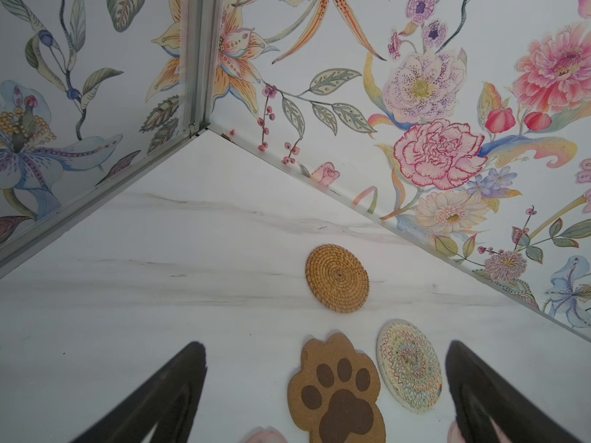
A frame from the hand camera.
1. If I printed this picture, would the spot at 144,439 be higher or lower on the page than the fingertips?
Lower.
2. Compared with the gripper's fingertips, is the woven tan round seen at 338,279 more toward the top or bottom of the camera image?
Top.
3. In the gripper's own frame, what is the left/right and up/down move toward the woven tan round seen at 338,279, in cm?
Right 2.3 cm, down 16.4 cm.
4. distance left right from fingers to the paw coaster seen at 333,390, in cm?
Right 1.1 cm.
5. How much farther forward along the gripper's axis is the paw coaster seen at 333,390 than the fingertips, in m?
Roughly 0.108 m.
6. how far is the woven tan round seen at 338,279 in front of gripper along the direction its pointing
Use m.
Roughly 0.238 m.
